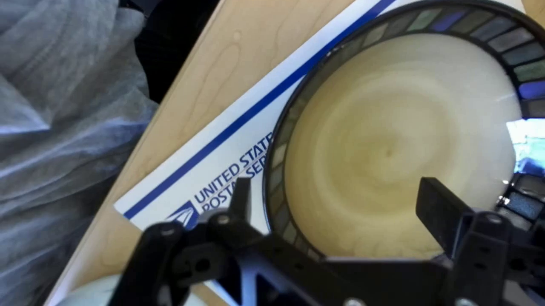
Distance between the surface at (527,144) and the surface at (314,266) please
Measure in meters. 0.219 meters.
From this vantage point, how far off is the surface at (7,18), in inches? 4.6 inches.
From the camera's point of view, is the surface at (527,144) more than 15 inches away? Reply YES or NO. NO.
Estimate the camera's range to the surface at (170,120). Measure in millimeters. 208 millimeters.
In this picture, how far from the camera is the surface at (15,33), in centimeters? 11.6 centimeters.
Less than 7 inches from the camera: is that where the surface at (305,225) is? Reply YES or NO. NO.
